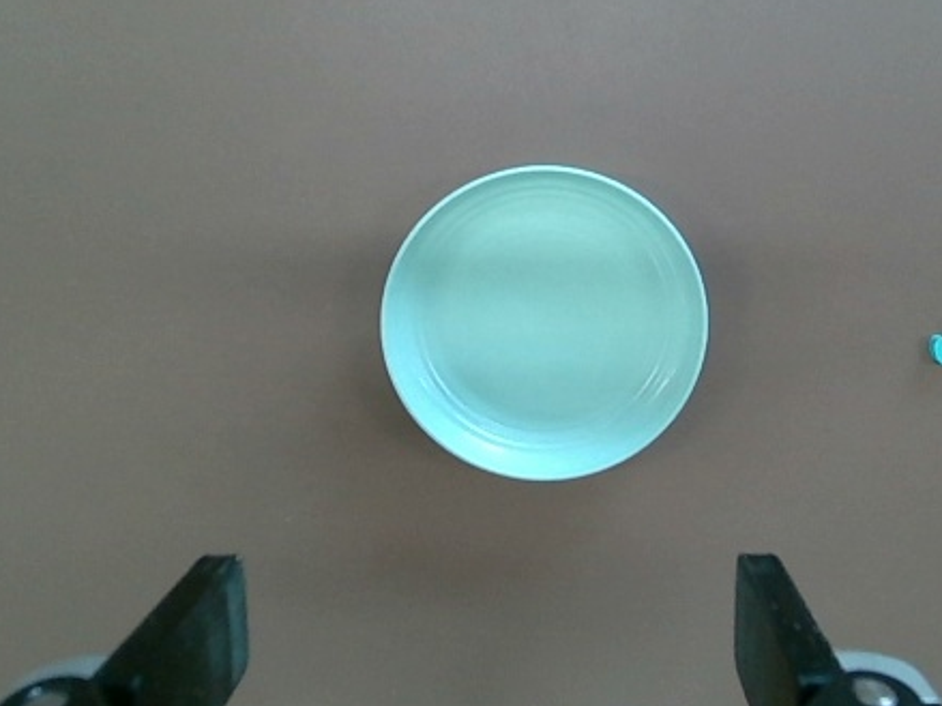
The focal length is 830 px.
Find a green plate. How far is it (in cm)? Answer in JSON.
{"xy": [546, 322], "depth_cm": 52.5}
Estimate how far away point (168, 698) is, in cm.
12.0
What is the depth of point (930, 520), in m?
0.558
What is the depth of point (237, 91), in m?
0.493
